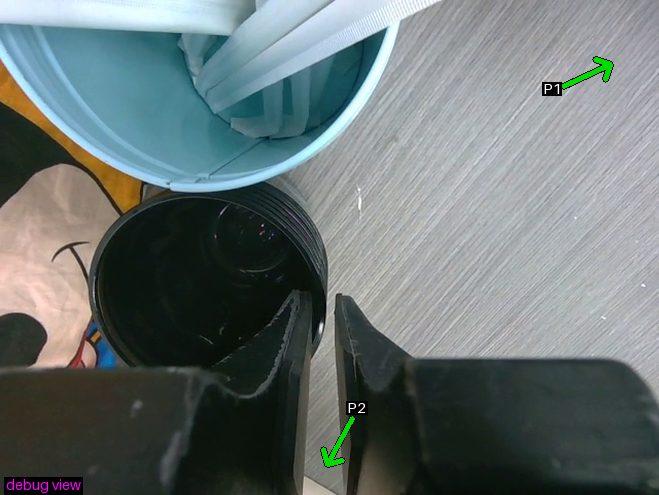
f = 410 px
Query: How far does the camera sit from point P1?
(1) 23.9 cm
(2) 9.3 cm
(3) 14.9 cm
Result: (1)
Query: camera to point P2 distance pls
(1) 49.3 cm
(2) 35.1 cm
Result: (2)
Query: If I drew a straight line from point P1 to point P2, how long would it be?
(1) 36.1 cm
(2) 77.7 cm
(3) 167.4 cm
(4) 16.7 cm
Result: (1)
